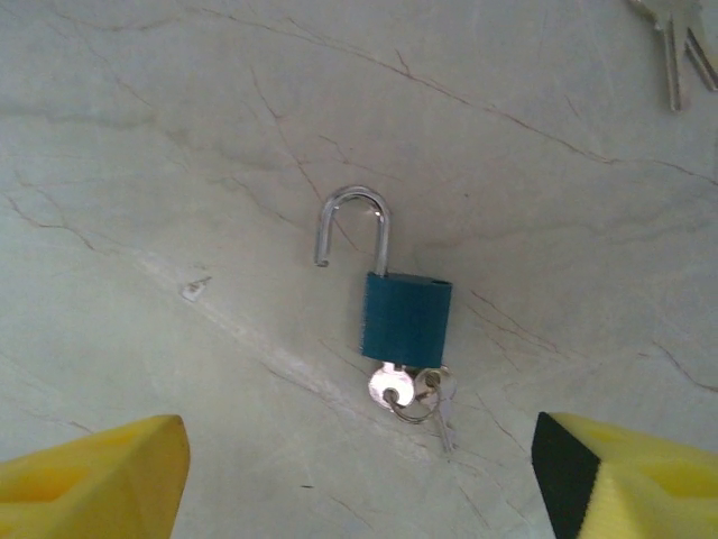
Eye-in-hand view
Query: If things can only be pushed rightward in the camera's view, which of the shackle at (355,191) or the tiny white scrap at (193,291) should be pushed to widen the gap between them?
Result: The shackle.
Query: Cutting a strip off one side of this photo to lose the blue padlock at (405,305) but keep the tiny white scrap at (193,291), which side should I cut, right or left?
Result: Right.
